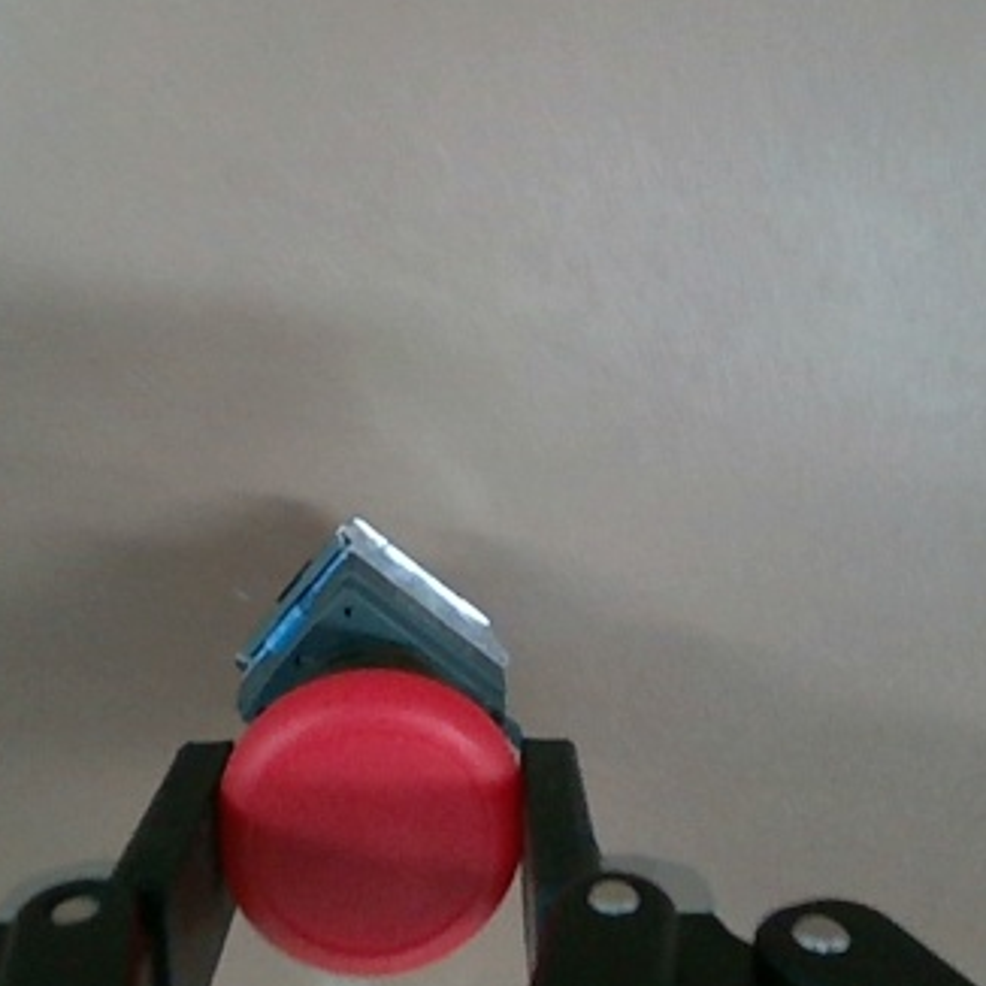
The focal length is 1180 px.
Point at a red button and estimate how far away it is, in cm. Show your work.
Location: (370, 793)
Opposite edges: (370, 672), (370, 972)
Apparent size = 972 − 672 = 300 px
True size ≈ 3.9 cm
Depth = focal length × true size / apparent size = 1180 × 3.9 / 300 = 15.3 cm
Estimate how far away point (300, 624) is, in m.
0.19
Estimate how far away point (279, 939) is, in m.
0.15
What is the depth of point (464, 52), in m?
0.24
